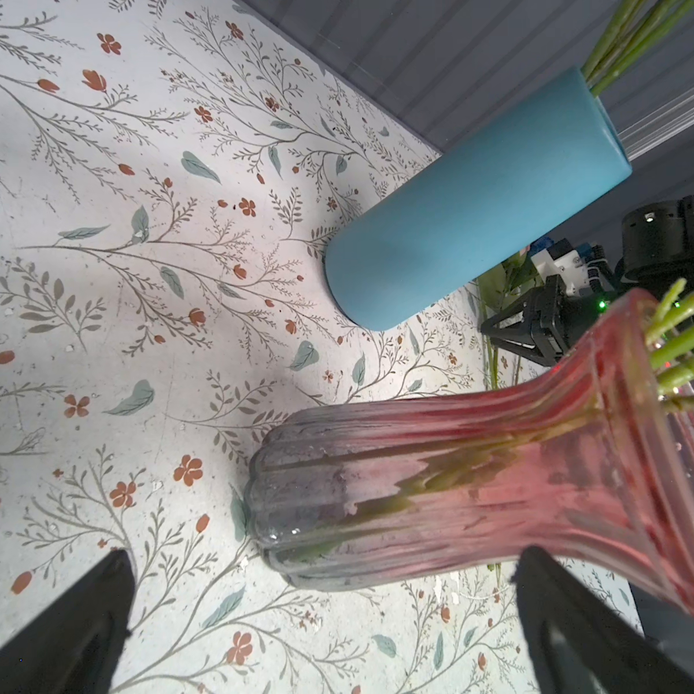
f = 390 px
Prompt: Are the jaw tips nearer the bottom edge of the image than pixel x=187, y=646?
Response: No.

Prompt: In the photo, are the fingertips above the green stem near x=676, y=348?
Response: No.

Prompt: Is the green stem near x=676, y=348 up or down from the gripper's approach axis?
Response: Up.

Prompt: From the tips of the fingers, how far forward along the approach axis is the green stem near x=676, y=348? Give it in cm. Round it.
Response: 5 centimeters.

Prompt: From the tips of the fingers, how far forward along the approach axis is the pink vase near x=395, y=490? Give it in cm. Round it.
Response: 6 centimeters.

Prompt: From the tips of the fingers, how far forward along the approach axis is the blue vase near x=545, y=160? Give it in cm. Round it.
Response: 19 centimeters.

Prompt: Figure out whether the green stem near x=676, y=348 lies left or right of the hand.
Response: Right.

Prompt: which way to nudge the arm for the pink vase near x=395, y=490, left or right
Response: Right.

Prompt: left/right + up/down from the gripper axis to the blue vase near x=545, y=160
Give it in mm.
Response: 130 millimeters right, then 76 millimeters up.

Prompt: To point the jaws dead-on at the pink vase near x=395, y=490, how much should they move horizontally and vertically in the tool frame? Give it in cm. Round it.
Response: 3 centimeters right, then 4 centimeters down.

